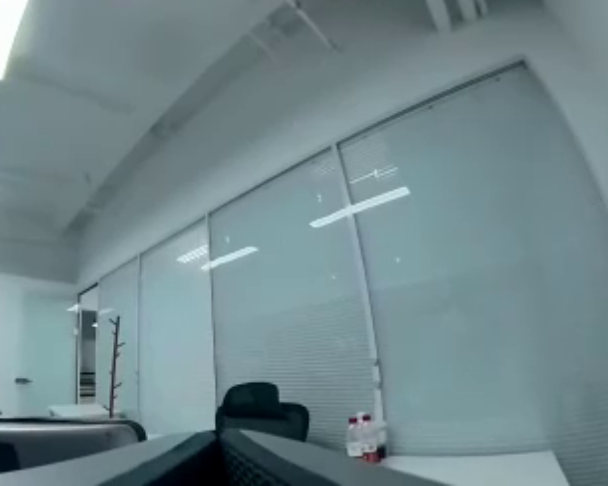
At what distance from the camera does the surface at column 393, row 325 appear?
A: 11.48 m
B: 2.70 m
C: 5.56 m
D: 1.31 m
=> D
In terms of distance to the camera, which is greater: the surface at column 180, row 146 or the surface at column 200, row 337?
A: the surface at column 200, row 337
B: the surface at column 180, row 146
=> B
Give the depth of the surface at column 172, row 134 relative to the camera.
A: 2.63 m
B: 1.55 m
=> A
